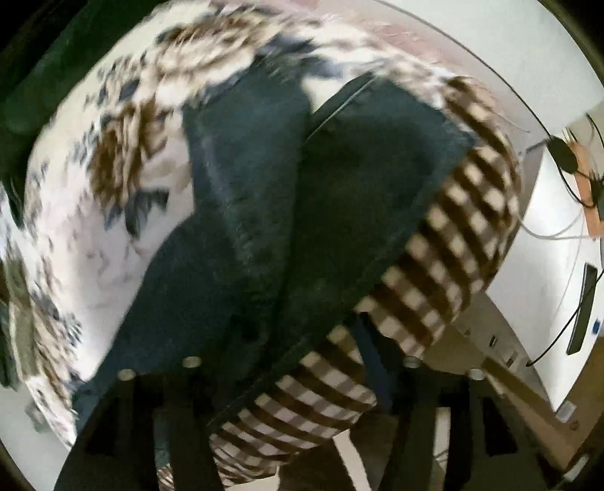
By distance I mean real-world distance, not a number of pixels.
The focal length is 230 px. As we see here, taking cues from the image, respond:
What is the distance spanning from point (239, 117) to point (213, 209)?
70 millimetres

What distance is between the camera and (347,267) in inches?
5.01

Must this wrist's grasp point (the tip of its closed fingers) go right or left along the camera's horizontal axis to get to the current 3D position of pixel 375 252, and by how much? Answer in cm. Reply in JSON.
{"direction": "right", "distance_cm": 4.1}

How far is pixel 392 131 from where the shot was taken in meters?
0.13

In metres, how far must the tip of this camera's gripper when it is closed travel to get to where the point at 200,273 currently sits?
0.07

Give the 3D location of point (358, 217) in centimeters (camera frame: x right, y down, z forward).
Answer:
(3.3, -2.3, 12.9)

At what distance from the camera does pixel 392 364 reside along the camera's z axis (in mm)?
77

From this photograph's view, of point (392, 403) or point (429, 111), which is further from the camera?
point (429, 111)

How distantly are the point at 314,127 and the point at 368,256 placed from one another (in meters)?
0.09

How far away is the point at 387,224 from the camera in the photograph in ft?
0.42

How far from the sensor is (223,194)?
0.13 m

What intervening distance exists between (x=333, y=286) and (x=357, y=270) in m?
0.02

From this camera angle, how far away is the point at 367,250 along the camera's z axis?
0.13 meters

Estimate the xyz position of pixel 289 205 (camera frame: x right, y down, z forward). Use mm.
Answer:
(-6, -30, 131)

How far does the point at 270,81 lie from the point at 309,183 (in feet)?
0.32

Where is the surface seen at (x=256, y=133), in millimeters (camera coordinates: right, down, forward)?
(-29, -81, 135)

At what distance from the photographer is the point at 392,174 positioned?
0.13 meters

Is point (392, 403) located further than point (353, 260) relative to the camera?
No

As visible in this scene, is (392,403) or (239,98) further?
(239,98)

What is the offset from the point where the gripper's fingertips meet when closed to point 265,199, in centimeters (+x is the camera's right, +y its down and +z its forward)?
(-2.1, -6.9, 0.0)

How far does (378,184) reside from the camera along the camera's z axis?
0.427ft

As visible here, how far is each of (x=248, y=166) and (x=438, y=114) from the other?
5.83 inches

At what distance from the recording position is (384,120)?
5.17 inches

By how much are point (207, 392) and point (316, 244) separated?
9.3cm
